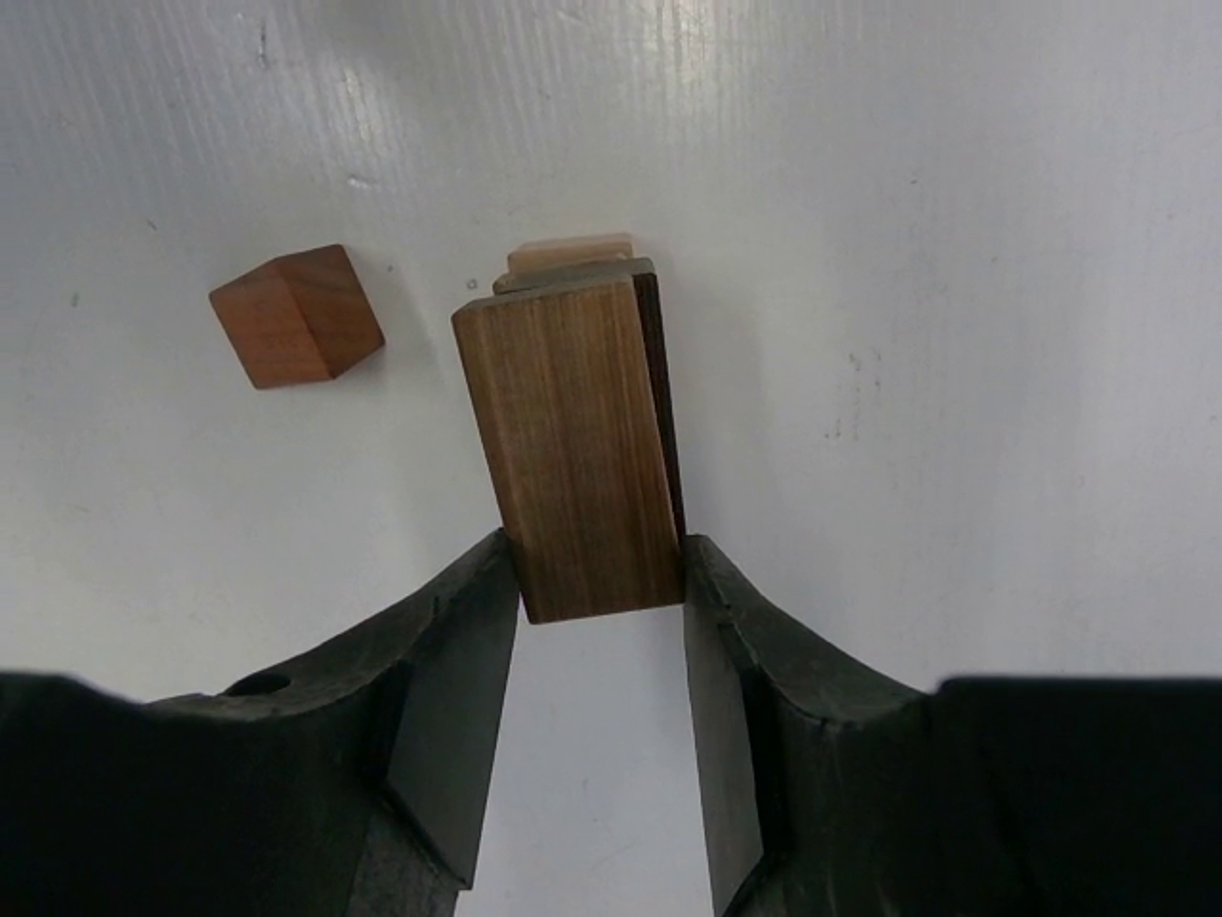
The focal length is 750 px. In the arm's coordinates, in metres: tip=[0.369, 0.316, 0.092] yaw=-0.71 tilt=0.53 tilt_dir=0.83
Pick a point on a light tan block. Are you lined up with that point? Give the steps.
Light tan block: at (569, 251)
Spot straight below the gripper: (599, 547)
Gap right in the image: about -0.009 m
Gap up in the image: about 0.052 m
Image right, in the arm's axes = (cos(yaw), sin(yaw)) = (cos(-0.71), sin(-0.71)) = (0.758, -0.652)
Image up, in the arm's axes = (-sin(yaw), cos(yaw)) = (0.652, 0.758)
Move = gap right * image right + gap up * image up = -0.009 * (0.758, -0.652) + 0.052 * (0.652, 0.758) = (0.027, 0.045) m
Target = tip + move = (0.369, 0.316) + (0.027, 0.045) = (0.396, 0.361) m
Length of the move = sqrt(0.027^2 + 0.045^2) = 0.052 m
Lined up (within 0.02 m)? 0.052 >= 0.02, so no
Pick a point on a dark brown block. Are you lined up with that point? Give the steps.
Dark brown block: at (575, 440)
Spot straight below the gripper: (599, 547)
Gap right in the image: about -0.003 m
Gap up in the image: about 0.026 m
Image right, in the arm's axes = (cos(yaw), sin(yaw)) = (cos(-0.71), sin(-0.71)) = (0.758, -0.652)
Image up, in the arm's axes = (-sin(yaw), cos(yaw)) = (0.652, 0.758)
Move = gap right * image right + gap up * image up = -0.003 * (0.758, -0.652) + 0.026 * (0.652, 0.758) = (0.015, 0.022) m
Target = tip + move = (0.369, 0.316) + (0.015, 0.022) = (0.384, 0.338) m
Length of the move = sqrt(0.015^2 + 0.022^2) = 0.027 m
Lined up (within 0.02 m)? 0.027 >= 0.02, so no
